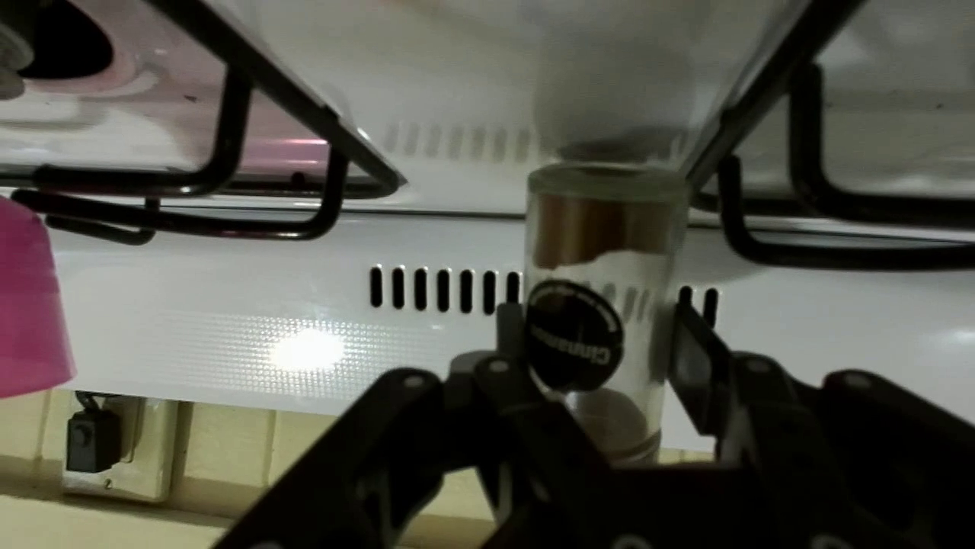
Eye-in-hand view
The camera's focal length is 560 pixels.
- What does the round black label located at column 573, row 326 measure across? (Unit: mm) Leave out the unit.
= 26
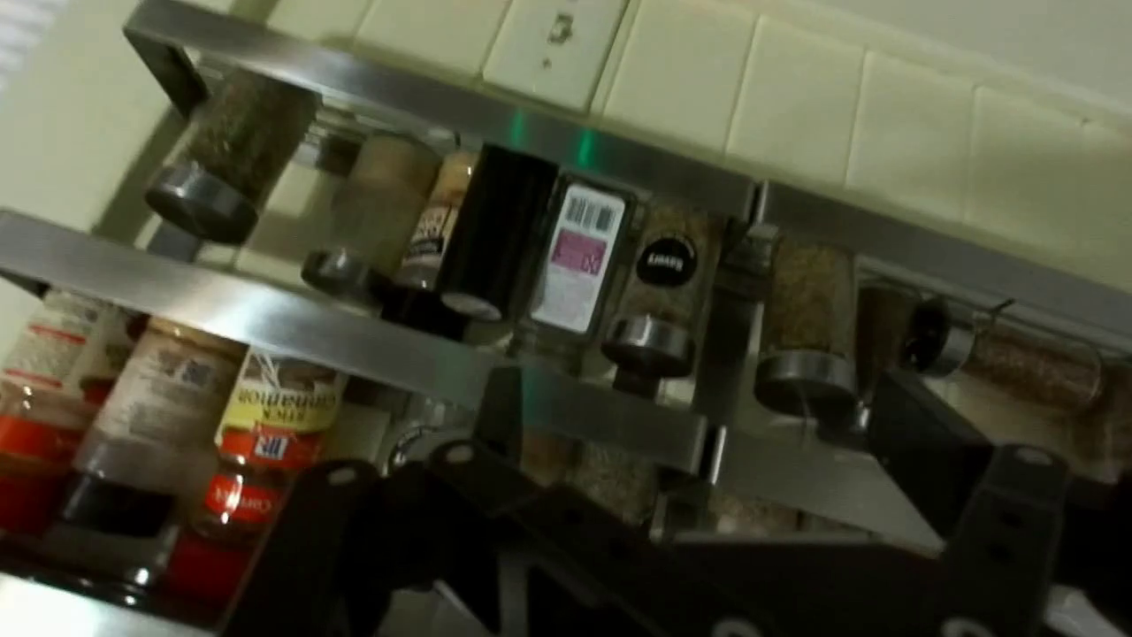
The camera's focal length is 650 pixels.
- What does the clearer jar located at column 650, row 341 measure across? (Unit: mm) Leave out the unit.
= 40
